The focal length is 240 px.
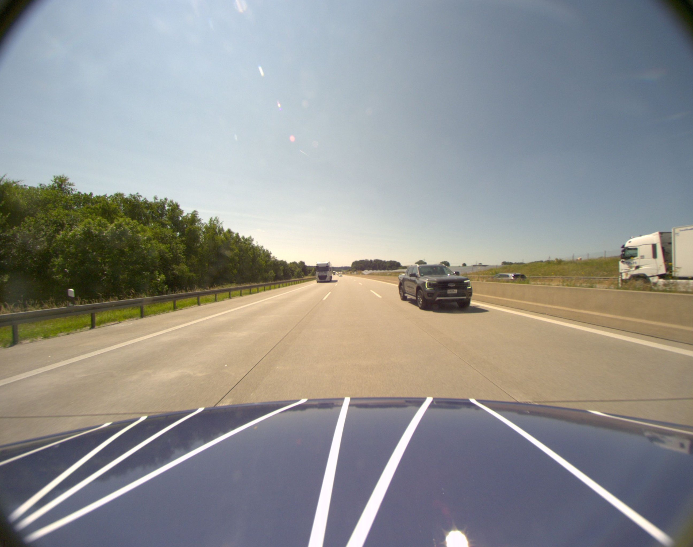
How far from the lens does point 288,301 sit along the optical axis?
15.4 meters

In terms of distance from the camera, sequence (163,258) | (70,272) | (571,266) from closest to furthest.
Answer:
(70,272)
(163,258)
(571,266)

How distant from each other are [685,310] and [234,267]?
47.7m

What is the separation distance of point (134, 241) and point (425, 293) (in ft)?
64.3

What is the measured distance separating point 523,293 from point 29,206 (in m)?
33.7

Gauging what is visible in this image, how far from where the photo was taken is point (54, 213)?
1883 centimetres

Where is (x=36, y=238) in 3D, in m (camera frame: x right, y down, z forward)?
(-22.40, -2.73, 17.52)

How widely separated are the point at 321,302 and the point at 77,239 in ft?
57.0

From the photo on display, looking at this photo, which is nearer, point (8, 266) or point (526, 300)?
point (526, 300)

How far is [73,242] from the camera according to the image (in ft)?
51.1

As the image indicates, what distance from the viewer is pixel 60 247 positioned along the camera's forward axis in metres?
16.0

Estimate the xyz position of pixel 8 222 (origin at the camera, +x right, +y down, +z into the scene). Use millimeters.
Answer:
(-24442, -3863, 17539)

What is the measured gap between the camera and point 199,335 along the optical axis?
713 centimetres

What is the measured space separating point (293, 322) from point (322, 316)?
1.26 m

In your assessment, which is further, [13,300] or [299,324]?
[13,300]

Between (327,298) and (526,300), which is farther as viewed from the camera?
(327,298)

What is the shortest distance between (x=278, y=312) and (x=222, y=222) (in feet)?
137

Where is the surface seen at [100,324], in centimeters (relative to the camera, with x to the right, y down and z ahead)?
(-949, 184, 933)

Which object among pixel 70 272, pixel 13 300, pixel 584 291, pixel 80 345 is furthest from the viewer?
pixel 13 300

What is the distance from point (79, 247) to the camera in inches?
604

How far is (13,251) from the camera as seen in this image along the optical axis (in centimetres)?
1730

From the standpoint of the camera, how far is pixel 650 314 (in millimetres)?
5075

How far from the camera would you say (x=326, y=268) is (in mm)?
45330
